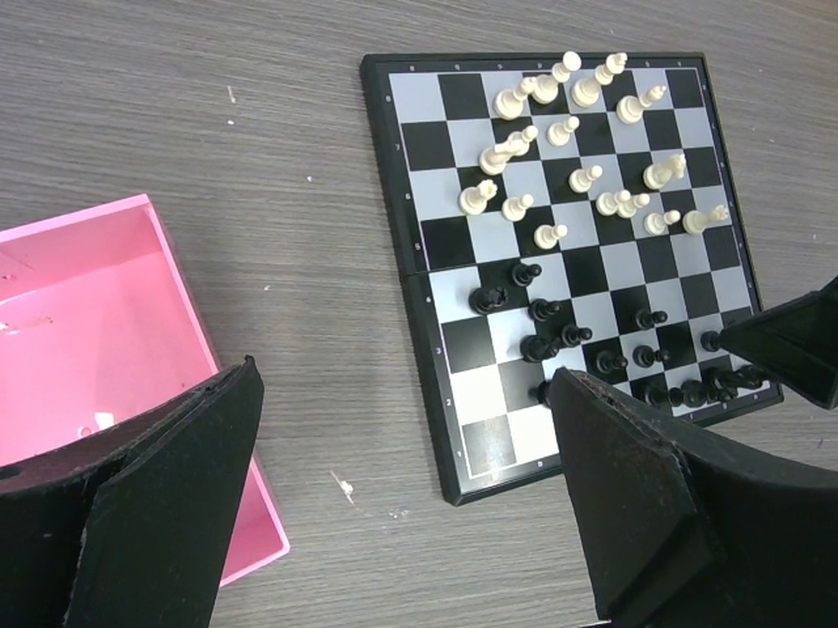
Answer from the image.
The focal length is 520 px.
Along the direction of approach, how far does the white pawn seen at [547, 84] lie ahead of the tips?
(A) 0.183 meters
(B) 0.258 meters
Answer: B
What is the remaining forward travel for the fingers to reach the pink box seen at [100, 323]?
(A) 0.023 meters
(B) 0.012 meters
(C) 0.046 meters
(D) 0.090 meters
Answer: D
Find the left/right offset of the white pawn seen at [547, 84] relative to the tips of the gripper.
(A) 0.092 meters right
(B) 0.092 meters left
Answer: A
What is the forward (approach-axis) distance from the jaw tips to the board seen at [435, 118]?
(A) 0.428 meters
(B) 0.118 meters
(C) 0.225 meters
(D) 0.062 meters
Answer: C
For alignment with the board seen at [435, 118], what lateral step should the arm take? Measure in metres.
Answer: 0.015 meters right
